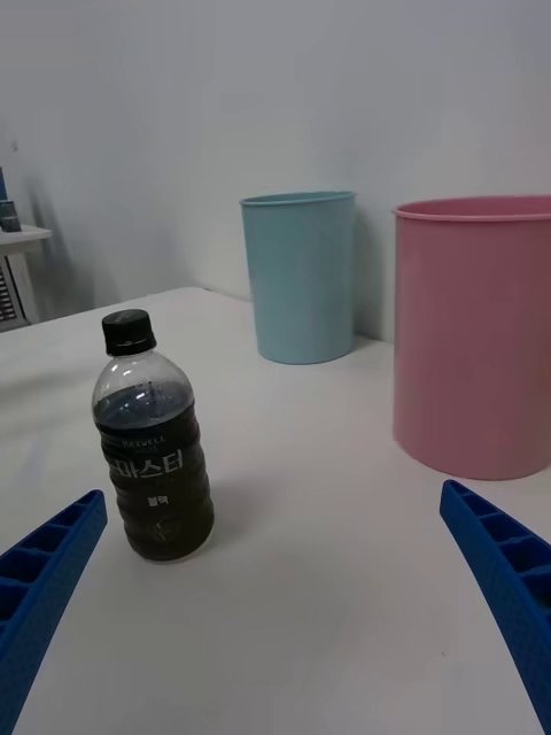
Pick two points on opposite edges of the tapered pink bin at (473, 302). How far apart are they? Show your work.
Physical size ≈ 26.7 cm
Edge pixels: (472, 198), (472, 477)
Size in the image = 477 − 198 = 279 px
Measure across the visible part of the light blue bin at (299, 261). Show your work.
Physical size ≈ 14.1 cm
Edge pixels: (250, 277), (351, 277)
Size in the image = 351 − 250 = 101 px
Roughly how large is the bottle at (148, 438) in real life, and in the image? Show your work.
Physical size ≈ 18.4 cm
Edge pixels: (126, 310), (170, 559)
Size in the image = √((170 − 126)² + (559 − 310)²) = 253 px
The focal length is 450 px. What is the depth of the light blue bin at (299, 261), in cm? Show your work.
Distance = focal length × physical size ÷ size in the image = 450 × 14.1 ÷ 101 = 62.8 cm
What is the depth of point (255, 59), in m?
0.727
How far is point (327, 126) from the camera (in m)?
0.663
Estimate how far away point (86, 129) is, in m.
1.313
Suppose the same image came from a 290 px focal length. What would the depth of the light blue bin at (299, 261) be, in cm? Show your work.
Distance = focal length × physical size ÷ size in the image = 290 × 14.1 ÷ 101 = 40.5 cm
